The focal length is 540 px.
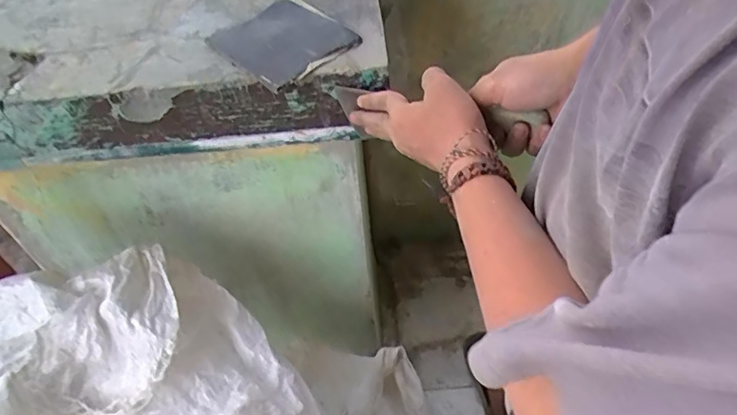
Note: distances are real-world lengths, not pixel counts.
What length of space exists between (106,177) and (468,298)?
43.22 inches

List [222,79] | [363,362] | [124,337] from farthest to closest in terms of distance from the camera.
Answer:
[363,362] → [124,337] → [222,79]

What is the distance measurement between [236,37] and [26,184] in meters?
0.329

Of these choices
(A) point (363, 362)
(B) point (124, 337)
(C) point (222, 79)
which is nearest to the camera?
(C) point (222, 79)

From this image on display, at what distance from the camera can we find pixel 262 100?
1.777 ft

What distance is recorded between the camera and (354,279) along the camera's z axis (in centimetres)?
87.0

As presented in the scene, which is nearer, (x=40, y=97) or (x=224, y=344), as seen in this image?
(x=40, y=97)

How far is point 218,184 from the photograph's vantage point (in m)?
0.702

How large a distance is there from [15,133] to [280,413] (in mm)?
399

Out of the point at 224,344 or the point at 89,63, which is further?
the point at 224,344

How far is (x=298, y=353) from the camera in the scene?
3.114 feet

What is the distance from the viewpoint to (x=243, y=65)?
21.09 inches

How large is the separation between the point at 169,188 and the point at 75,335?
220 mm

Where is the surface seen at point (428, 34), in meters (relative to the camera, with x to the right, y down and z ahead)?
(0.119, -0.342, 1.063)

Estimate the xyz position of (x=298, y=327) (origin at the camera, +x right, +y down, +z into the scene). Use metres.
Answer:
(-0.122, 0.210, 0.958)

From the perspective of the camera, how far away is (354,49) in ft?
1.796

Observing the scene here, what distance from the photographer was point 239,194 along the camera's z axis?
71.6 centimetres

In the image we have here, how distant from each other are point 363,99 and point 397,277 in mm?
995

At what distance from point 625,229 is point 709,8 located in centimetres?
8.7

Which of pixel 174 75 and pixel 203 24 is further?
pixel 203 24

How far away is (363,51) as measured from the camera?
546mm

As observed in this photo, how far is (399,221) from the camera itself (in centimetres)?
149.6

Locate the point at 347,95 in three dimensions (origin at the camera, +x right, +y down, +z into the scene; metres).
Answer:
(-0.021, -0.111, 0.538)
